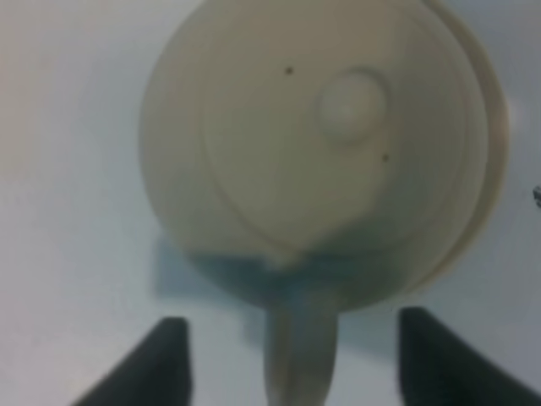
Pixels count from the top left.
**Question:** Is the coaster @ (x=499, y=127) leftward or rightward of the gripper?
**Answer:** Right.

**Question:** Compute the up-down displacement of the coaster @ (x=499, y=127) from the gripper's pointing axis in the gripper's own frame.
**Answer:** Up 3.1 cm.

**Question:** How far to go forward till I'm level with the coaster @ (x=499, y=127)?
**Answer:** 6.6 cm.

